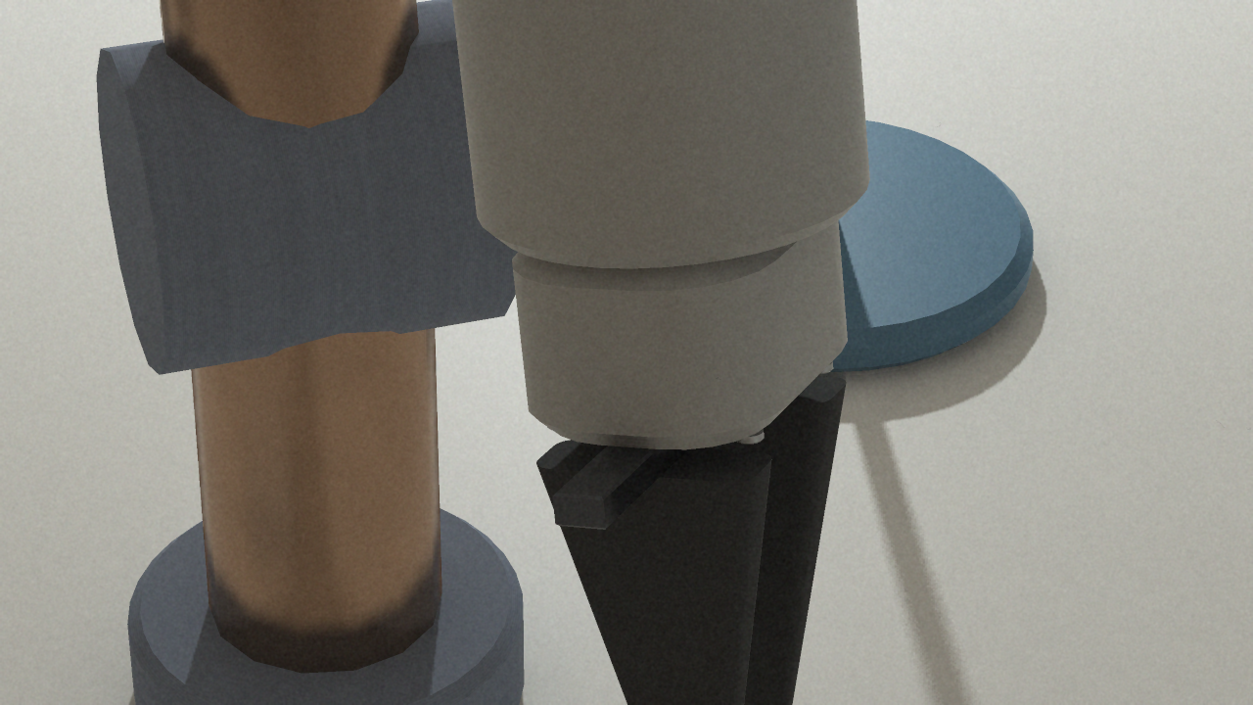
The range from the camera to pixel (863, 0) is 144.1 cm.
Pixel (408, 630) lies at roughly 104.8 cm from the camera.
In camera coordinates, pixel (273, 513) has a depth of 101.0 cm.
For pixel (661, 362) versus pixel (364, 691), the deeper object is pixel (364, 691).
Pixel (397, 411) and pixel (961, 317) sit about 29.3 cm from each other.
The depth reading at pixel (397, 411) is 100.1 cm.
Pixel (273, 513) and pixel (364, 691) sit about 6.3 cm from each other.
